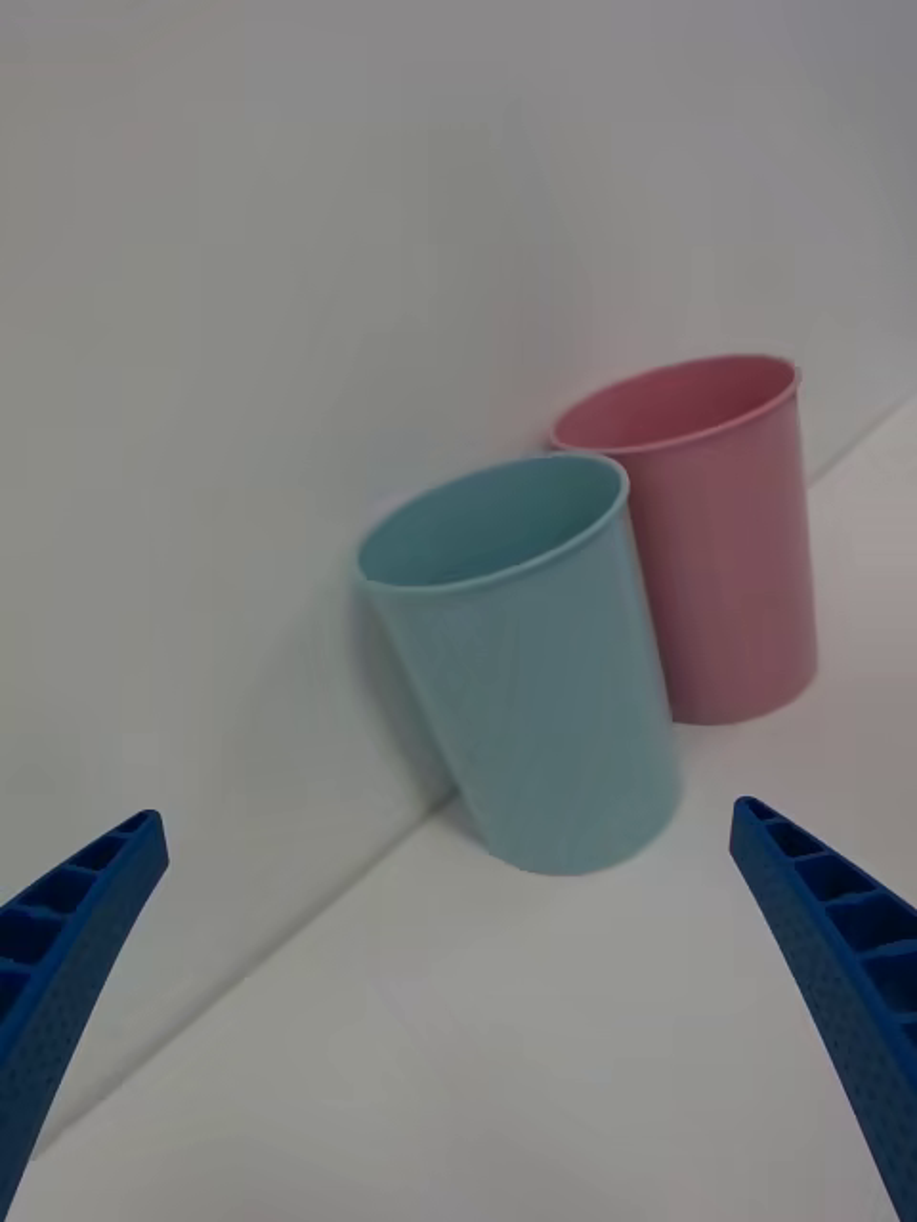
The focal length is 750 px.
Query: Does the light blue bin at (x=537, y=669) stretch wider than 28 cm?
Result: Nope.
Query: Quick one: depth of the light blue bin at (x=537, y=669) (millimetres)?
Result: Around 395 mm.
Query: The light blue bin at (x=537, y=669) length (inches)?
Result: I'd say 10.5 in.
